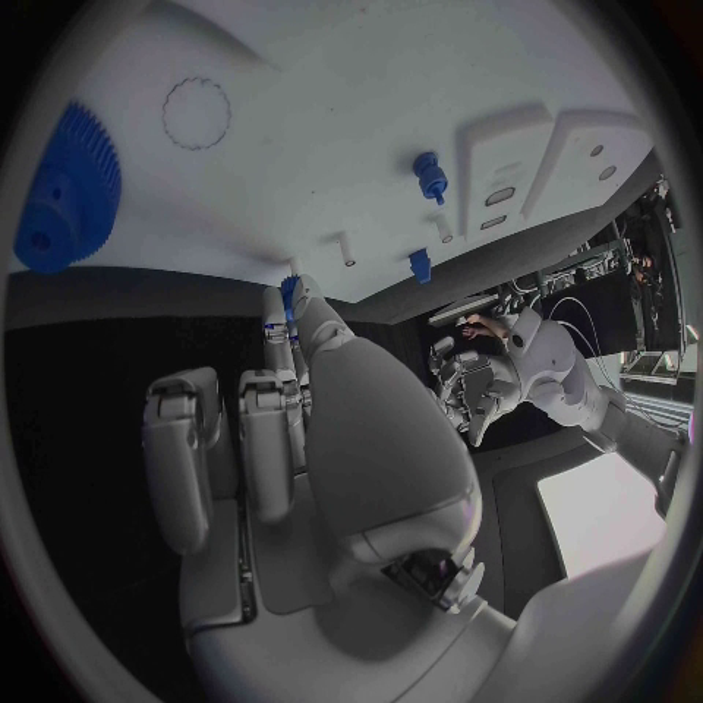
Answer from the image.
* **estimated depth of pixel <492, 236>:** 16.8 centimeters
* **line length pixel <196, 259> to pixel <283, 198>:** 6.4 centimeters
* **pixel <177, 281> observed depth:** 10.6 centimeters
* **pixel <196, 259> observed depth:** 9.6 centimeters
